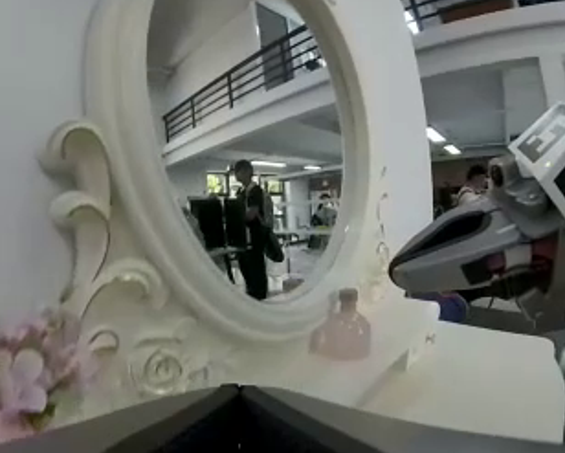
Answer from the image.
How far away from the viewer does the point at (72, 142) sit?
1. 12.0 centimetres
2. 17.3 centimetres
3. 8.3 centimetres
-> 2
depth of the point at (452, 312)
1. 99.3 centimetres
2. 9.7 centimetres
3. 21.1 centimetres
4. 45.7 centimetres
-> 1
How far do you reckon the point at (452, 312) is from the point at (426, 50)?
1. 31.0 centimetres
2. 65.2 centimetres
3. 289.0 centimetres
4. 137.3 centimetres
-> 3
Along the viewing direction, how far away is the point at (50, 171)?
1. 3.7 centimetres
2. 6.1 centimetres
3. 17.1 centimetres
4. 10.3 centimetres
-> 3
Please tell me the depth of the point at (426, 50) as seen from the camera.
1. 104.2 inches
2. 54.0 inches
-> 1
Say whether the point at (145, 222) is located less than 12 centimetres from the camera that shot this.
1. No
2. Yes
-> 1
